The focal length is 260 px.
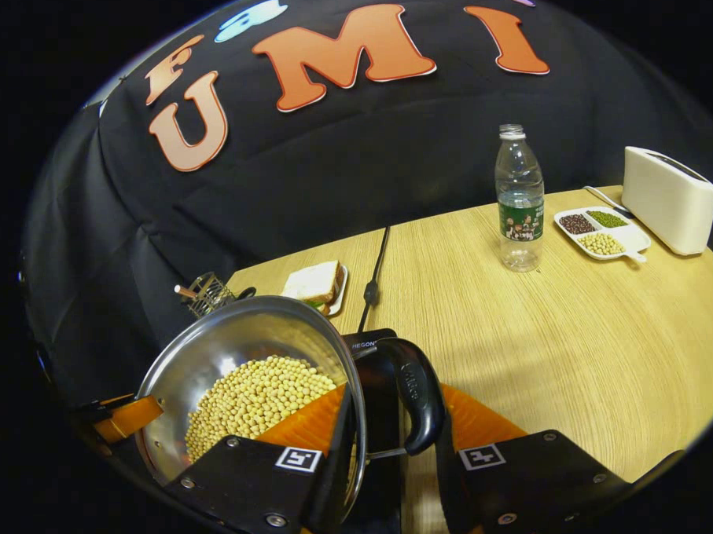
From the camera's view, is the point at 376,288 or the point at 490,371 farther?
the point at 376,288

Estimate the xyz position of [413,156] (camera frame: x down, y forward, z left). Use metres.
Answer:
(-0.278, 0.504, -0.117)

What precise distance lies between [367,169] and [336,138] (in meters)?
0.107

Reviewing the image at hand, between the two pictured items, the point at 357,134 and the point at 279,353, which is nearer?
the point at 279,353

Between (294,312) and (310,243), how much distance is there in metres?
0.490

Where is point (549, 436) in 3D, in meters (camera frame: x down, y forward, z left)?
(0.073, 0.052, -0.069)

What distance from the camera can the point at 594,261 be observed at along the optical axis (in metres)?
0.250

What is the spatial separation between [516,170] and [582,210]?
27.5 centimetres

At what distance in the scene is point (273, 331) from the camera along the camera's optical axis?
21.9 centimetres

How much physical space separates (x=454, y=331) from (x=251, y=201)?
561 millimetres

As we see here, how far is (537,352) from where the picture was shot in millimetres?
207

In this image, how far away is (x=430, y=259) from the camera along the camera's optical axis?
0.419 meters

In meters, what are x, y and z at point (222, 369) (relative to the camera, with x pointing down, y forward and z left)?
(0.126, 0.236, 0.155)

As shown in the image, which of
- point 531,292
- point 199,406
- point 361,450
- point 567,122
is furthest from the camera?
point 567,122

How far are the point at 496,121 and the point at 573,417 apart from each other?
623 mm

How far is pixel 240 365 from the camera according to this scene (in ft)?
0.775

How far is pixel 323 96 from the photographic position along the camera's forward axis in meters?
0.420

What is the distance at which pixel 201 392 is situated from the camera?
0.219 metres

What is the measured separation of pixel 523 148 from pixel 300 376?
35.5cm

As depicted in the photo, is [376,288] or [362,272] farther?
[362,272]

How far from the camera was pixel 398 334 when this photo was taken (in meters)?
0.313

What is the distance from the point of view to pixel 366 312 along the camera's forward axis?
1.162 ft

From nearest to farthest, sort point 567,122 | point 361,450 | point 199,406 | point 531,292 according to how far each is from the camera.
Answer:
point 361,450
point 199,406
point 531,292
point 567,122
